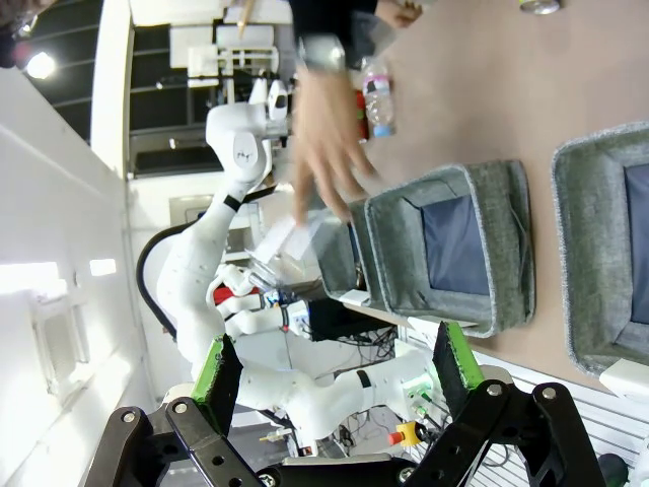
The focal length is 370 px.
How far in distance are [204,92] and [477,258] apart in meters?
4.961

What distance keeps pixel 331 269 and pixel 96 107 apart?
459.4 cm

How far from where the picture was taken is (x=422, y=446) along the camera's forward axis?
87.2 centimetres

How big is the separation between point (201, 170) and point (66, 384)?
10.994ft

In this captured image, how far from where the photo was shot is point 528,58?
374 millimetres

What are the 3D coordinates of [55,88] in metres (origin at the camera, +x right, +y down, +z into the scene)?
(-3.589, -2.111, 3.532)

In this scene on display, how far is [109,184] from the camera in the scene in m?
3.888

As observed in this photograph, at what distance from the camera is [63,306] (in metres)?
2.325

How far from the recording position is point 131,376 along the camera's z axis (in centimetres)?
368.2

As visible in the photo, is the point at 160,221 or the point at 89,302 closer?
the point at 89,302

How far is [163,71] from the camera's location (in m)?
4.265

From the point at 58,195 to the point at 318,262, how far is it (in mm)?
2720

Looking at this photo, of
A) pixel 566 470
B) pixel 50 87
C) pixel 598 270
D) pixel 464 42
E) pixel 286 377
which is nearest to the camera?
pixel 566 470

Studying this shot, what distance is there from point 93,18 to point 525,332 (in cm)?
565.6

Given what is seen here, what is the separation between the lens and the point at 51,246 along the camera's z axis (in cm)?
225.4

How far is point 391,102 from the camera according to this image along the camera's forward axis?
27.22 inches

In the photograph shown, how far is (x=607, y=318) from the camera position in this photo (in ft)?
1.001

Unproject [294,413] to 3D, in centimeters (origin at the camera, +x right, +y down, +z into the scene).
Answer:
(-8.0, 37.7, 79.2)

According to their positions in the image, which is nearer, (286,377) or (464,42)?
(464,42)

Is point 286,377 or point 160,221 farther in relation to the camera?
point 160,221

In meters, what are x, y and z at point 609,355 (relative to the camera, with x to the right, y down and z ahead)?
(0.282, 0.106, 0.284)

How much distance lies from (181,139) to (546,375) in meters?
5.054

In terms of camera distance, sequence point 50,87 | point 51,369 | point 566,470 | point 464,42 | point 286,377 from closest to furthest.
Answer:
point 566,470, point 464,42, point 286,377, point 51,369, point 50,87
